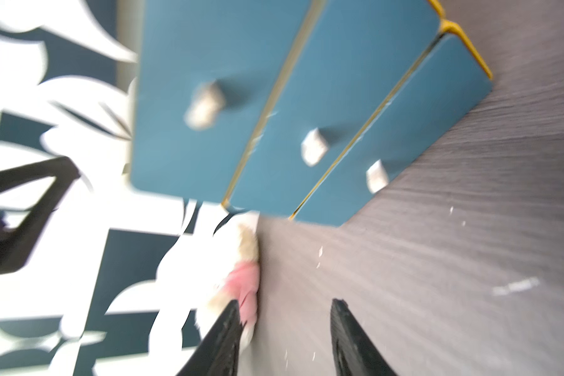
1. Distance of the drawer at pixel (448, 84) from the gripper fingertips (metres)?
Approximately 0.170 m.
